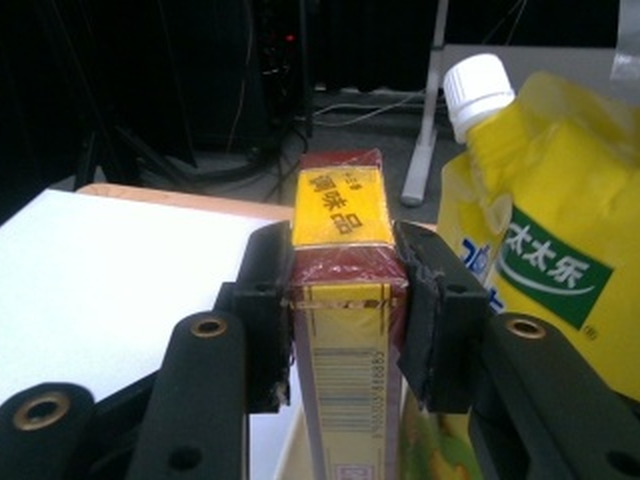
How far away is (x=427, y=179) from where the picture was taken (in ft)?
5.087

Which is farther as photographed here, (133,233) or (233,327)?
(133,233)

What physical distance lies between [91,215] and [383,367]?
1.345 ft

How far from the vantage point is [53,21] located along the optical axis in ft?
3.715

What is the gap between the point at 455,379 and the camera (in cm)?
7.9

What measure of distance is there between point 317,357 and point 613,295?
2.53 inches

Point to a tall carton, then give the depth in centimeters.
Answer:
(345, 331), 8.6 centimeters

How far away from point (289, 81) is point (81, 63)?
2.384 feet

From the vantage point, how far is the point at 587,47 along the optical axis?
1.424 meters

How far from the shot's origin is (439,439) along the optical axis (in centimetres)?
15.6

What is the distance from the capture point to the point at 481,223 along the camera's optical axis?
14.2cm

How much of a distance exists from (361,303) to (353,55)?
2067 mm

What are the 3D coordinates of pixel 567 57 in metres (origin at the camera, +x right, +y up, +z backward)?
(0.792, 0.589, -1.431)

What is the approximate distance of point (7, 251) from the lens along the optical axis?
1.249 ft

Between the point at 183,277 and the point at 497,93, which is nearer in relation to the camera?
the point at 497,93

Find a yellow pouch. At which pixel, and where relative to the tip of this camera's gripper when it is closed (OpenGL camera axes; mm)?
(575, 261), offset (55, 2, 12)

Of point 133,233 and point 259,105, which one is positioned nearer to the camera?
point 133,233

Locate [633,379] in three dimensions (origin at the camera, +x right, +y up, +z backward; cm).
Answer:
(6.5, -2.9, -9.4)

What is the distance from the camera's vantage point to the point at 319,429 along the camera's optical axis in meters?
0.101
